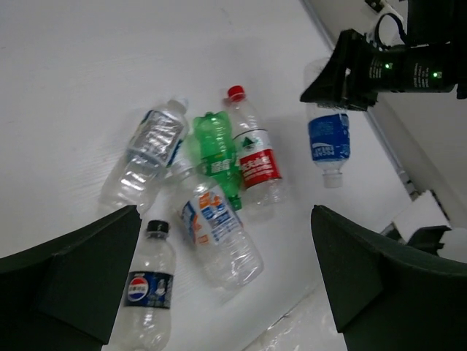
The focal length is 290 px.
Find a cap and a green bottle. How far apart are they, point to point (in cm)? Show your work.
Cap: pixel (333, 179), depth ≈ 46.7 cm
Green bottle: pixel (213, 128), depth ≈ 44.4 cm
Offset across the image ≈ 21.0 cm
Depth offset = 46.7 − 44.4 = 2.3 cm
Straight-line distance = √(offset across the image² + depth offset²) = √(21.0² + 2.3²) = 21.1 cm
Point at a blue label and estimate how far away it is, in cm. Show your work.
Location: (328, 131)
Edge pixels: (327, 115), (330, 161)
Apparent span = √((330 − 327)² + (161 − 115)²) = 46 px
Real span ≈ 7.3 cm
Distance = focal length × real span / apparent span = 290 × 7.3 / 46 = 46.0 cm
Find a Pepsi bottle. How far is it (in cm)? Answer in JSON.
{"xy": [143, 318], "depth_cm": 32.1}
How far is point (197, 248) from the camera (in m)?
0.410
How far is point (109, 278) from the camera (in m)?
0.114
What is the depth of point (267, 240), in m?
0.488
